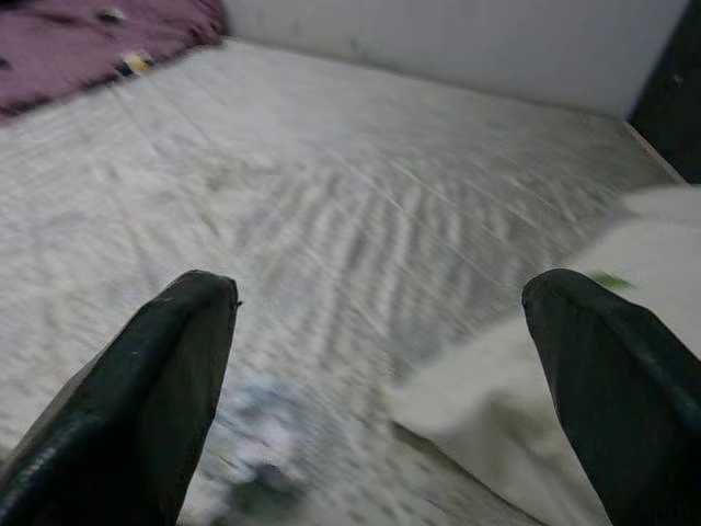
(1) Let me know the depth of the point at (459, 328).
Solution: About 19.3 inches
(2) Let me know the depth of the point at (103, 357).
Solution: About 2.5 inches
(3) Let me know the depth of the point at (294, 247).
Solution: About 22.2 inches
(4) Let me know the depth of the point at (586, 221).
Solution: About 29.1 inches
(5) Let me know the depth of the point at (414, 335).
Solution: About 18.5 inches
